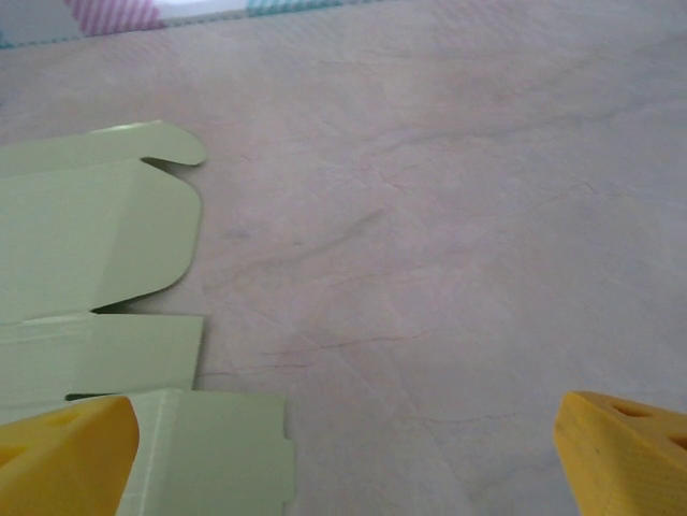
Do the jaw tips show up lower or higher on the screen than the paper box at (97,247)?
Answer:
lower
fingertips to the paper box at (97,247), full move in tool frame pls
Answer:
13.3cm left, 2.2cm down, 13.8cm forward
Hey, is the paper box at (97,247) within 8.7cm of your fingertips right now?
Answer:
no
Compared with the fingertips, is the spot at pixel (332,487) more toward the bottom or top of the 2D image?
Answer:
bottom
